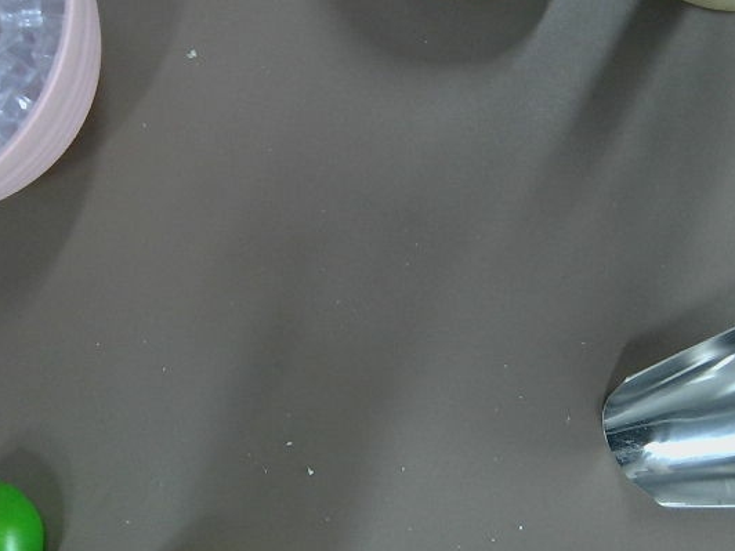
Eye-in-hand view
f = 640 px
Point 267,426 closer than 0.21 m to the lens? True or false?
false
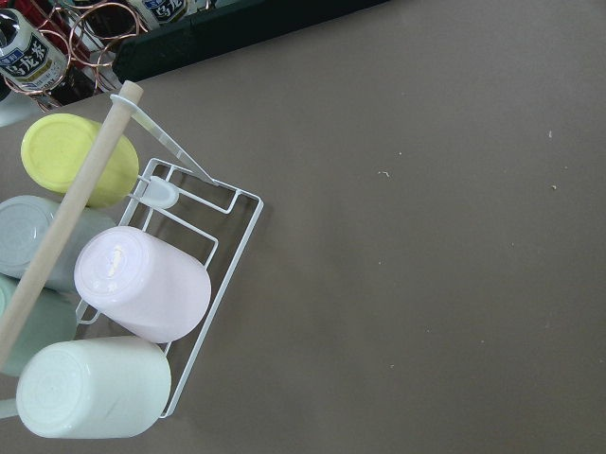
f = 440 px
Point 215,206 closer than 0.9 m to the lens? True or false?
true
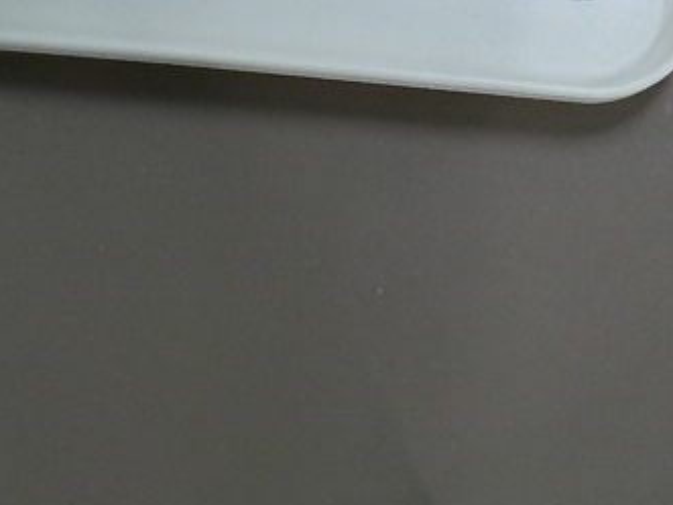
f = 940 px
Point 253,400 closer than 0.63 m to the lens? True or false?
true
